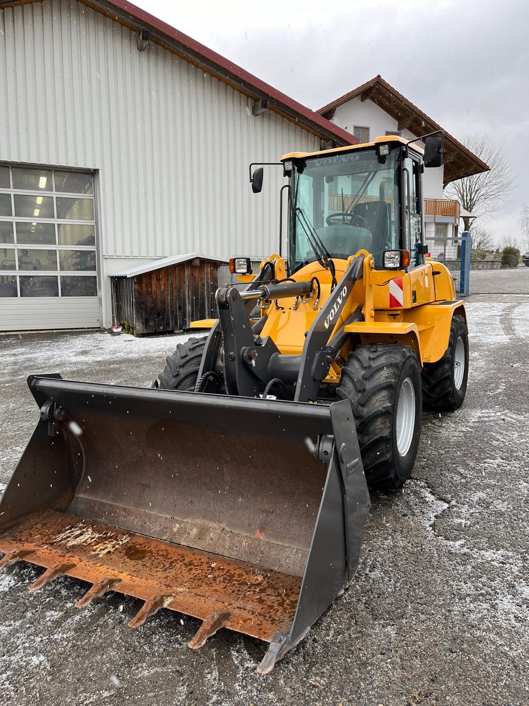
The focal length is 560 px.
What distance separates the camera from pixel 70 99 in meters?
11.8

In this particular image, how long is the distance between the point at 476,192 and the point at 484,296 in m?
31.9

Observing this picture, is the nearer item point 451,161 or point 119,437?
point 119,437

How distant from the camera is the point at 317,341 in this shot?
3496mm

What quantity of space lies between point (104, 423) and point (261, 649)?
1561mm

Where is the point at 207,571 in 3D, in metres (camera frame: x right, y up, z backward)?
(-0.27, -1.02, -2.59)

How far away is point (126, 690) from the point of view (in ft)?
6.75

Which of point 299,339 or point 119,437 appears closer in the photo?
point 119,437

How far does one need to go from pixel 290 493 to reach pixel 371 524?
720 millimetres

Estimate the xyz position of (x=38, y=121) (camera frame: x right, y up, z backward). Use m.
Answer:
(-4.70, 4.80, -11.52)

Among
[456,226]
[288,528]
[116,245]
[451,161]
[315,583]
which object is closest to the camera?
[315,583]

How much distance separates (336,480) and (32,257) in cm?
1148

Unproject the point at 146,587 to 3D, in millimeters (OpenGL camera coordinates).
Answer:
(-524, -1035, -2457)

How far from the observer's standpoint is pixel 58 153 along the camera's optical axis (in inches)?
465

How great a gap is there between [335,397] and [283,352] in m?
0.51

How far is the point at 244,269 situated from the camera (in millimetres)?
4887

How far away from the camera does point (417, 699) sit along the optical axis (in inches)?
78.0

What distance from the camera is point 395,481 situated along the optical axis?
350cm

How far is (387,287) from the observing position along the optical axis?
4168 mm

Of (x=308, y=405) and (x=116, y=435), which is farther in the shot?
(x=116, y=435)

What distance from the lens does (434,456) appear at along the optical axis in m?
4.39

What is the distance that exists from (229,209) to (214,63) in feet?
10.7

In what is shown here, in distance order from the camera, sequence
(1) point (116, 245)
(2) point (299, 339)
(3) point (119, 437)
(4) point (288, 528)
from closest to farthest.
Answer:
(4) point (288, 528)
(3) point (119, 437)
(2) point (299, 339)
(1) point (116, 245)
